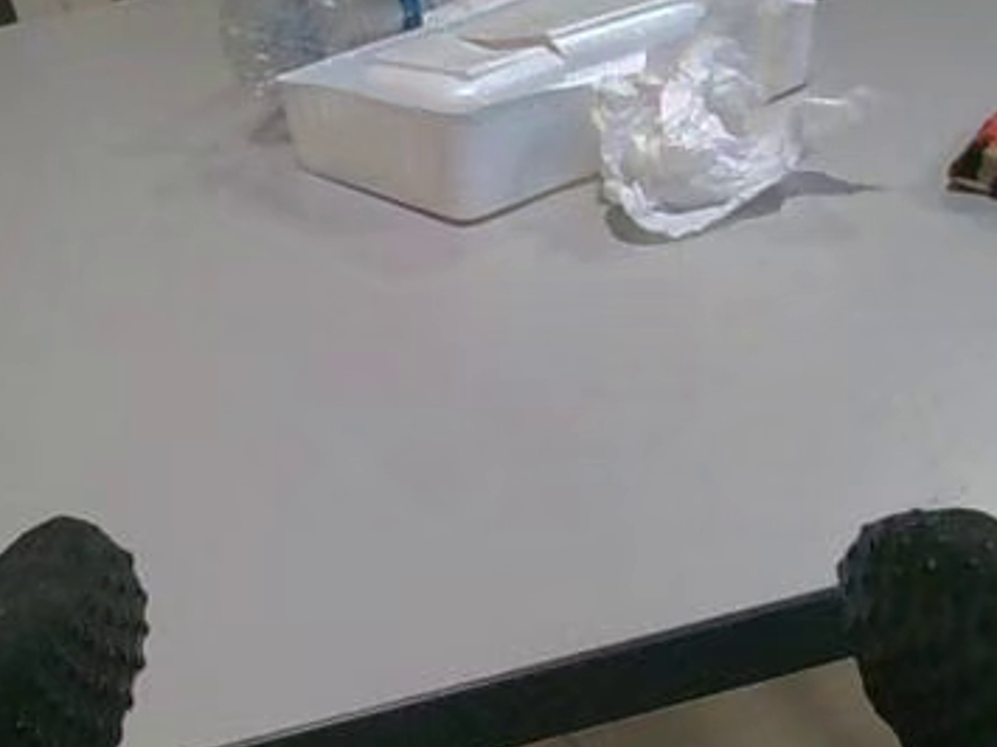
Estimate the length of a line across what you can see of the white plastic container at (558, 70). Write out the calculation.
True size ~ 13.8 cm
Edge pixels: (325, 176), (704, 5)
Size in the image = sqrt((704 - 325)**2 + (176 - 5)**2) = 416 px
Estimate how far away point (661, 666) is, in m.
0.20
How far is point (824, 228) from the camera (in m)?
0.30
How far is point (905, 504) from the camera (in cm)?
20.9
